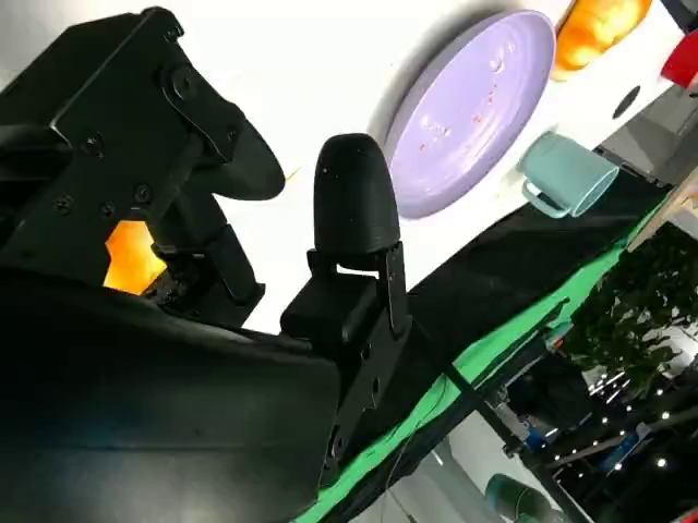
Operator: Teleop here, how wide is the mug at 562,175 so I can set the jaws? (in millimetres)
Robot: roughly 118 millimetres
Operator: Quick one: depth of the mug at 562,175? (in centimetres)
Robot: roughly 53.3 centimetres
